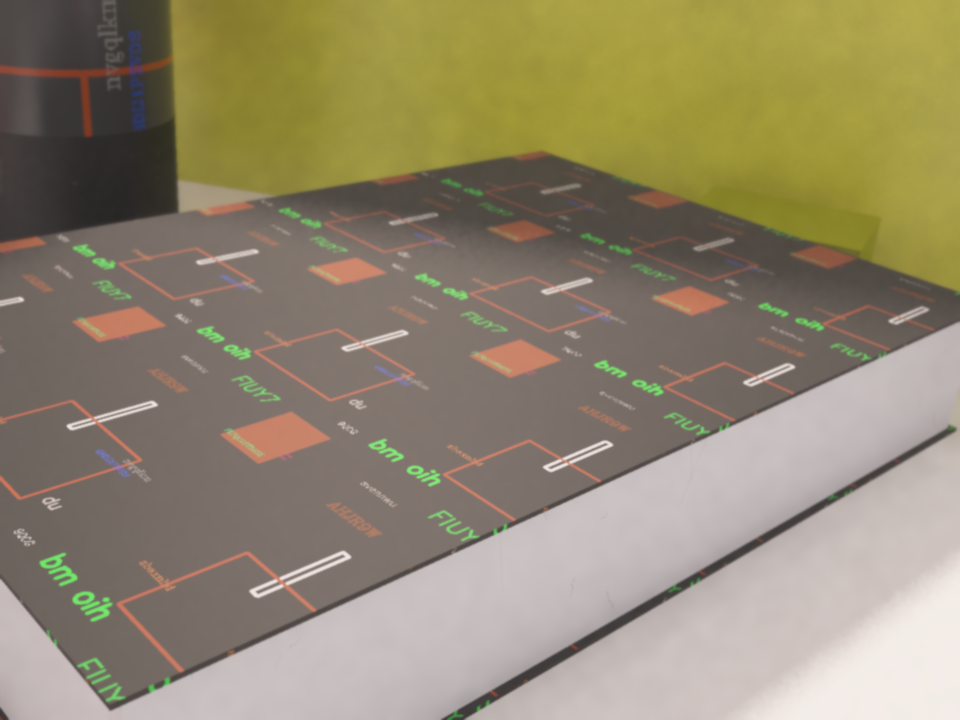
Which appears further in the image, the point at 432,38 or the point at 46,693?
the point at 432,38

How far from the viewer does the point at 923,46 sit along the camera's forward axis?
33.2 cm

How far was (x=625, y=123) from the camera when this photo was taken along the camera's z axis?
0.364 metres

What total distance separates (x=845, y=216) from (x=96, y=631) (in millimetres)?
263

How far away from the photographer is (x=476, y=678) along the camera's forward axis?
0.177m

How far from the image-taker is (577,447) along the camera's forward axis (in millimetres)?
187

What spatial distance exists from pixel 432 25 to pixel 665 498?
0.222m

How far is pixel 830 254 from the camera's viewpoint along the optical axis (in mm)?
287

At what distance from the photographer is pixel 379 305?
0.773 ft

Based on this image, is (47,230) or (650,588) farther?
(47,230)

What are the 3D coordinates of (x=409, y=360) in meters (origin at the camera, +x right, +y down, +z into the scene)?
(-0.013, 0.000, 0.213)

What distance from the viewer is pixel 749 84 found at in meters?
0.350

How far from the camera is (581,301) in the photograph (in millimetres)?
246

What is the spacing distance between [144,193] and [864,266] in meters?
0.200

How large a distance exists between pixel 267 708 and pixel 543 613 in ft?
0.173

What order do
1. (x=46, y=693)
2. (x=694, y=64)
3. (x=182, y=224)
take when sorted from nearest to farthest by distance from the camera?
(x=46, y=693) → (x=182, y=224) → (x=694, y=64)

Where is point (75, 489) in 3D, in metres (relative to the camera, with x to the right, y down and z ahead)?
(-0.059, 0.019, 0.165)

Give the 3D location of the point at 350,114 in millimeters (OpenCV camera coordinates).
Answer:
(-44, -84, 388)

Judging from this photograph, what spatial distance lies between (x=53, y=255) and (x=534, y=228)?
0.376ft

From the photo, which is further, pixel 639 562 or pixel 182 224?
pixel 182 224

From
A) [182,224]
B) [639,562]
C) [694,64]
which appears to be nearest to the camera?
[639,562]

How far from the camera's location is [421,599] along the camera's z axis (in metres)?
0.160
